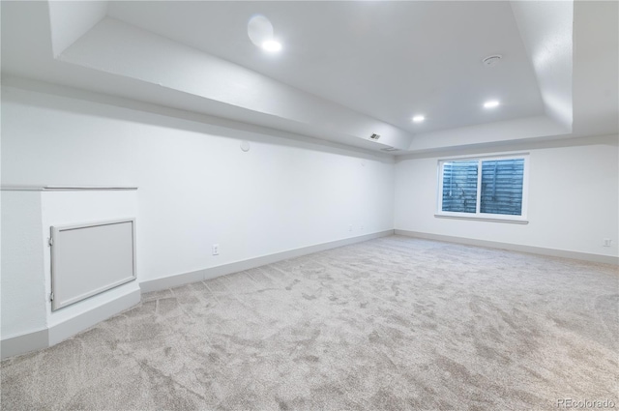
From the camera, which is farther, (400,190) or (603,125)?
(400,190)

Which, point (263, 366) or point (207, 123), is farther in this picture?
point (207, 123)

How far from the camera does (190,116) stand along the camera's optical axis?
3174mm

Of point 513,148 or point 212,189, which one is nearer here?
point 212,189

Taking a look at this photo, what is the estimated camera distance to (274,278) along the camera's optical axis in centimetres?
340

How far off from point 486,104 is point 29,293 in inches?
220

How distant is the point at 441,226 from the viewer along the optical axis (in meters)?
6.14

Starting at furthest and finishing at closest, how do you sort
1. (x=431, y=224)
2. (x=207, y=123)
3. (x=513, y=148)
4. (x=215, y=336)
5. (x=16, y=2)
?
(x=431, y=224) → (x=513, y=148) → (x=207, y=123) → (x=215, y=336) → (x=16, y=2)

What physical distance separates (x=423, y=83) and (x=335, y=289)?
9.09 ft

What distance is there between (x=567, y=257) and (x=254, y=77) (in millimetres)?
6011

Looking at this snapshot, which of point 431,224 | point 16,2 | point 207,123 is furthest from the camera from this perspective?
point 431,224

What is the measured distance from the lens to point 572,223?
453cm

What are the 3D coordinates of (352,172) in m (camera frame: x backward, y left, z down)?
(-5.66, -0.96, -0.73)

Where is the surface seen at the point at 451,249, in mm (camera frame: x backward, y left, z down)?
(-5215, -2908, 893)

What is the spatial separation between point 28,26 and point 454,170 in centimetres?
702

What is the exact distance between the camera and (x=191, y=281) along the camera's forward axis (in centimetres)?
320

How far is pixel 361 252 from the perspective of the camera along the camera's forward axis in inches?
192

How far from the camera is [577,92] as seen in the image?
8.02 ft

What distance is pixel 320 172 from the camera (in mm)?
4914

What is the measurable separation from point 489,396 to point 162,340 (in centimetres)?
224

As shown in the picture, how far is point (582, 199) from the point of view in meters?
4.43

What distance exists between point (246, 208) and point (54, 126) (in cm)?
216

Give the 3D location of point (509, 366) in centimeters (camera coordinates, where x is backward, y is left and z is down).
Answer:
(-171, -135, 109)
